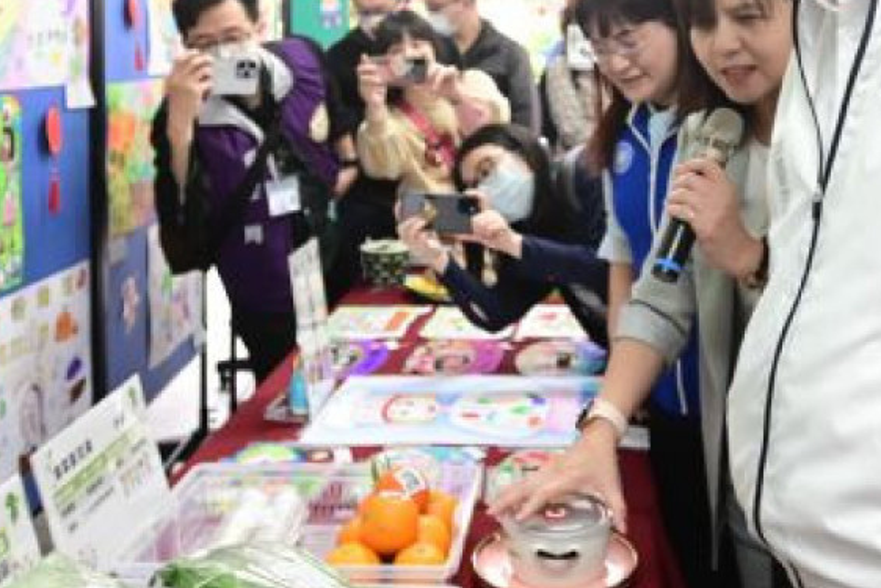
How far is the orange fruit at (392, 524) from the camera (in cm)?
158.5
